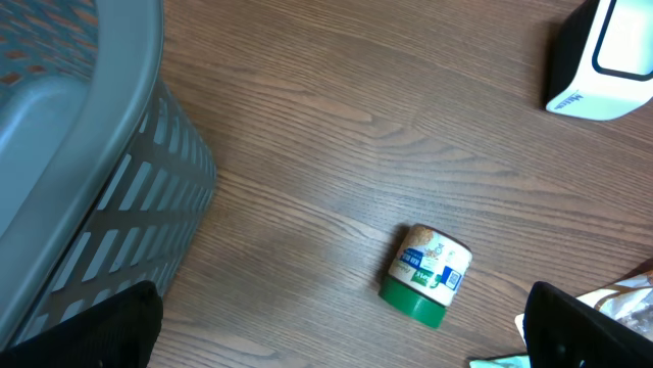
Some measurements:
Input: Because of the grey slatted plastic basket seen at (107, 168), which side of the frame is the safe lane, right or left?
Output: right
Input: Because of the grey slatted plastic basket seen at (107, 168), which side of the frame is the safe lane, right or left?
Output: right
